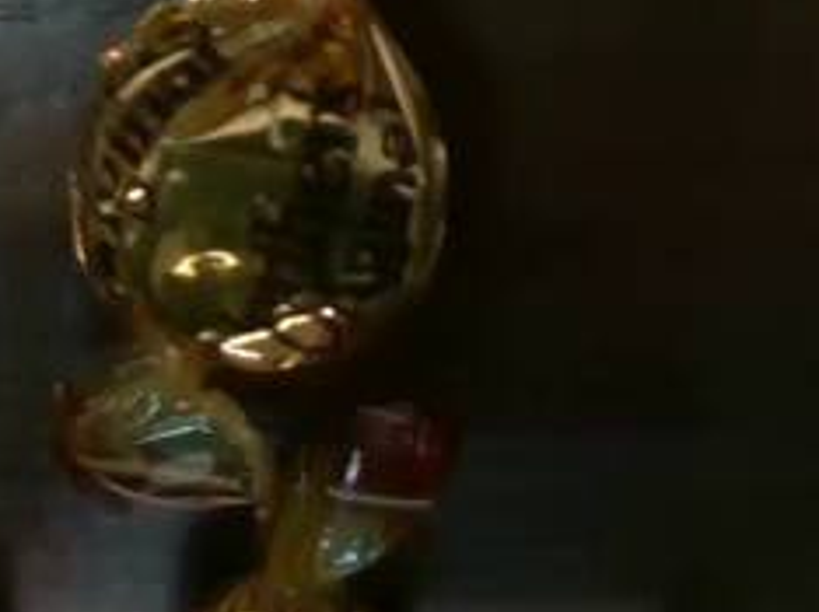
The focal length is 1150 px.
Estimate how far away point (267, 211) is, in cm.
6.6
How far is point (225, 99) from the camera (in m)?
0.065
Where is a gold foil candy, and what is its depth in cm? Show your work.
Pixel: (260, 187)
Endpoints: (75, 174), (446, 174)
Size in the image = 446 - 75 = 371 px
Real size ~ 2.2 cm
Distance from the camera = focal length * real size / size in the image = 1150 * 2.2 / 371 = 6.8 cm
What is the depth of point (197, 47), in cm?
6.5
